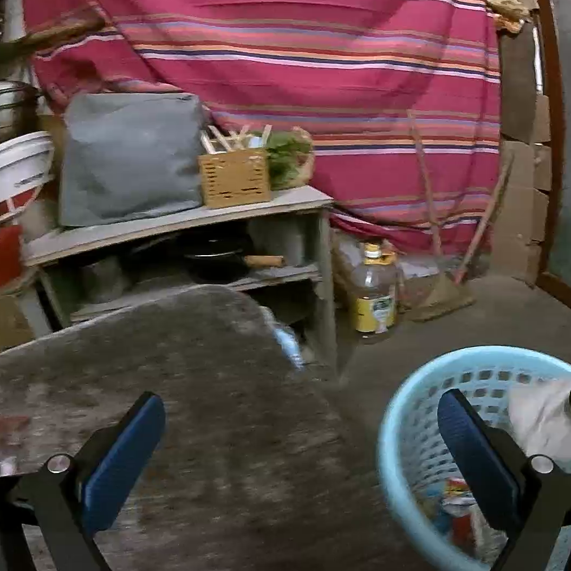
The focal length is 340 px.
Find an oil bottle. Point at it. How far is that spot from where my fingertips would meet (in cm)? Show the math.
Where the fingertips would meet: pixel (298, 389), depth ~ 13.1 cm
Oil bottle: pixel (375, 277), depth ~ 109.7 cm
Ahead = object depth - fingertip depth = 109.7 - 13.1 = 96.6 cm
Right of the fingertips ~ 25.5 cm
Down from the fingertips ~ -11.5 cm
Total distance = sqrt(ahead**2 + right**2 + down**2) = sqrt(96.6**2 + 25.5**2 + (-11.5)**2) = 100.6 cm
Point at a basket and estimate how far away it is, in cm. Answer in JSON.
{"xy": [234, 177], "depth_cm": 72.6}
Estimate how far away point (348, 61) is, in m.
0.948
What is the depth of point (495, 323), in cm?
118.4
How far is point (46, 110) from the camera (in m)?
0.775
